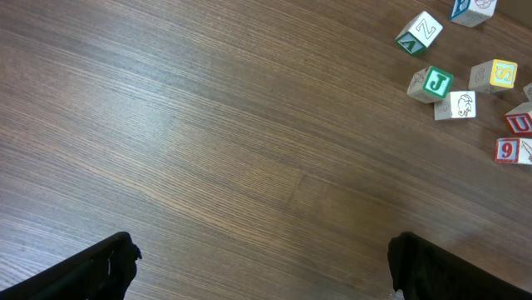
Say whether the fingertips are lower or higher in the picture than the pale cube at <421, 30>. lower
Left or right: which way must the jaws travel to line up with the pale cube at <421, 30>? right
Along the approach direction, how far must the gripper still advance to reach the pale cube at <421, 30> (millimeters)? 263
